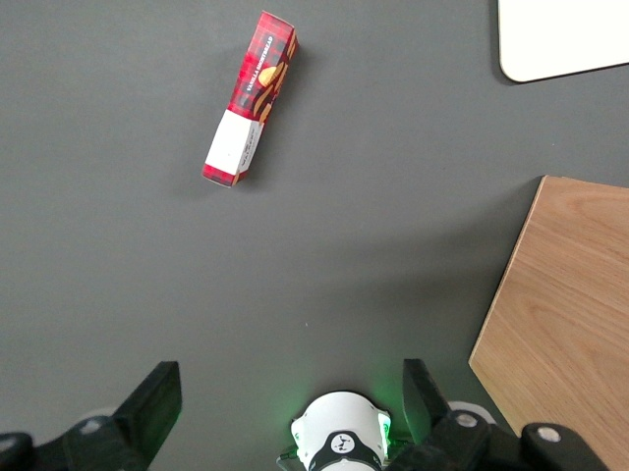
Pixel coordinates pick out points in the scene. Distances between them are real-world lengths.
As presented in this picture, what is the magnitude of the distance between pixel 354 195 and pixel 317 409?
39.0 centimetres

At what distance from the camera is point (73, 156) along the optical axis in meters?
0.577

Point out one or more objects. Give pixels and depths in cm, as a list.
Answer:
- cookie box [251, 98]: 46.5 cm
- tray [560, 40]: 53.3 cm

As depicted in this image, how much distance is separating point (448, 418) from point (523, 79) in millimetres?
588

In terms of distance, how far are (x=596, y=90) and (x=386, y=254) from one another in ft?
1.283

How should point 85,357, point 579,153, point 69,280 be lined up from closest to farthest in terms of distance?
1. point 579,153
2. point 69,280
3. point 85,357

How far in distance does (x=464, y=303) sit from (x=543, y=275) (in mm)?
157

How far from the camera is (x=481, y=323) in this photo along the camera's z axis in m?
0.672

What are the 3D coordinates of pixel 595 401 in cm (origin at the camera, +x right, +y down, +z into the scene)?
(29.4, 17.1, 40.1)

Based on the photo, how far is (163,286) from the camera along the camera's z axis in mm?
643

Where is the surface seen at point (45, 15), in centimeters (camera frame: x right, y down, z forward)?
(-37.1, -30.9, 52.1)

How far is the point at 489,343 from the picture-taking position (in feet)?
2.048

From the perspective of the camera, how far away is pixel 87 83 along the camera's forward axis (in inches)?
21.51

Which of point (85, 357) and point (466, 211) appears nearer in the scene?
point (466, 211)

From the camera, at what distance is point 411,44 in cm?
53.8

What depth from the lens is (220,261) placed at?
2.071ft

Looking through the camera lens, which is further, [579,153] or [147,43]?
[579,153]

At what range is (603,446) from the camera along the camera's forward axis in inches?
15.02
